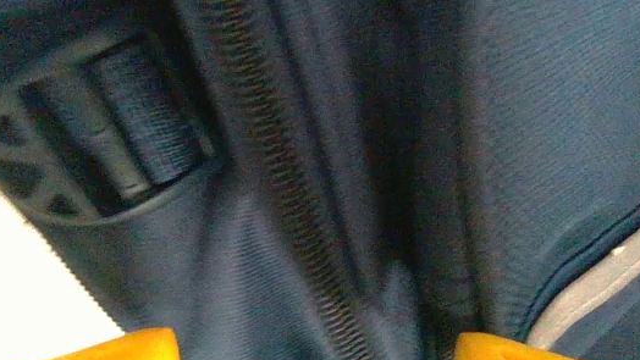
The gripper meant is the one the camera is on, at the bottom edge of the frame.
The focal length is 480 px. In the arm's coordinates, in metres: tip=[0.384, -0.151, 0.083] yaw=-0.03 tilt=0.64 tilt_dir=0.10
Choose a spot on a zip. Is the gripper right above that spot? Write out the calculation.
Zip: at (285, 170)
Spot straight below the gripper: (295, 334)
Gap right in the picture ~ -0.002 m
Gap up in the picture ~ 0.037 m
Picture right, in the arm's axes = (cos(yaw), sin(yaw)) = (cos(-0.03), sin(-0.03)) = (1.000, -0.030)
Picture up, in the arm's axes = (-sin(yaw), cos(yaw)) = (0.030, 1.000)
Move = gap right * picture right + gap up * picture up = -0.002 * (1.000, -0.030) + 0.037 * (0.030, 1.000) = (-0.001, 0.037) m
Goal = tip + move = (0.384, -0.151) + (-0.001, 0.037) = (0.383, -0.114) m
Length of the move = sqrt((-0.001)**2 + 0.037**2) = 0.037 m
Lined up (within 0.02 m)? 0.037 >= 0.02, so no
